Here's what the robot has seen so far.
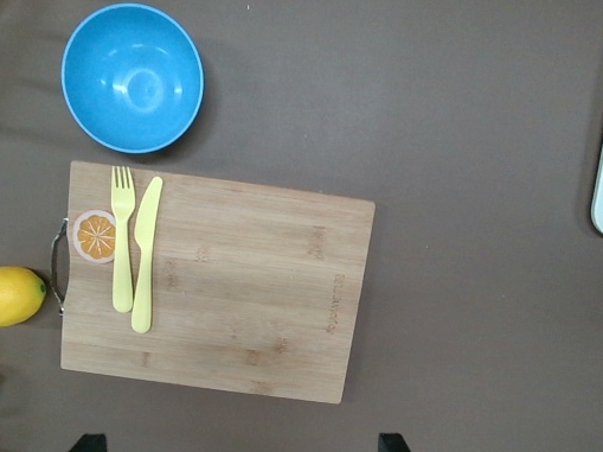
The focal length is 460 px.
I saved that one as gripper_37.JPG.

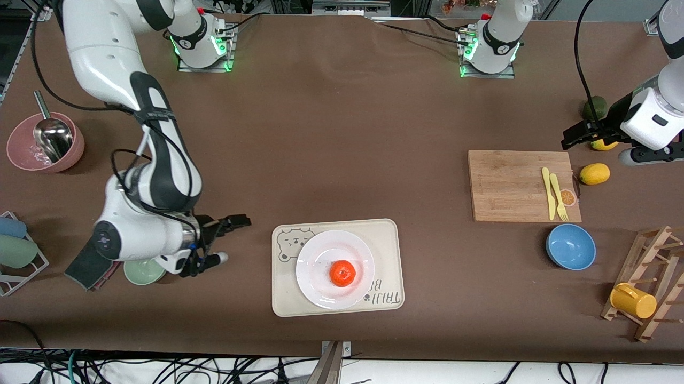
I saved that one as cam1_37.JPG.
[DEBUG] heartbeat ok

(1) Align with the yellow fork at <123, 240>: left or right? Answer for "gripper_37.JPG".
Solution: Left.
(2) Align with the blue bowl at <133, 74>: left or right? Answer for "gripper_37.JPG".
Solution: Left.
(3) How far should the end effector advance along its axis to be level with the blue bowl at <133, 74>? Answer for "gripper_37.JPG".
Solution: 0.329 m.
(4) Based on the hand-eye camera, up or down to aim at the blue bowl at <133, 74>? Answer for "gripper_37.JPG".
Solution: Up.
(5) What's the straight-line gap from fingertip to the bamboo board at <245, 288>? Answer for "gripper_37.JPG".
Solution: 0.350 m.
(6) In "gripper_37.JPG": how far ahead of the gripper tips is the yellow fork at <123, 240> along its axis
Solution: 0.338 m.
